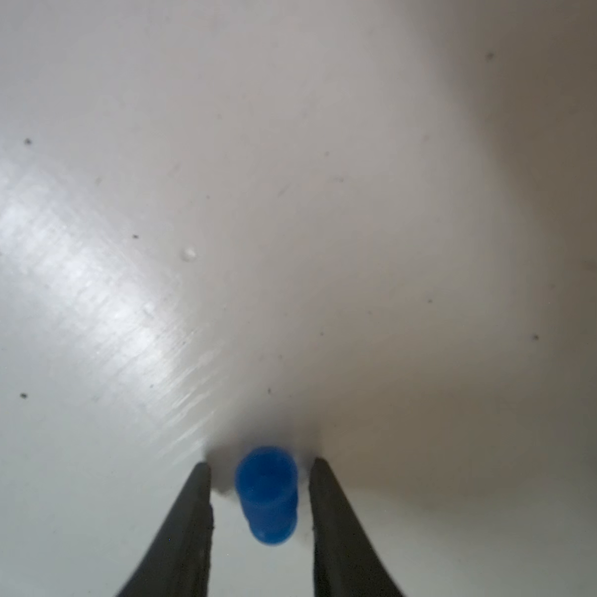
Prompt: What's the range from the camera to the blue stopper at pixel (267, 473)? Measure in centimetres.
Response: 8.9 centimetres

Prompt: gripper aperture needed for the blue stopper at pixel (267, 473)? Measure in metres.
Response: 0.016 metres

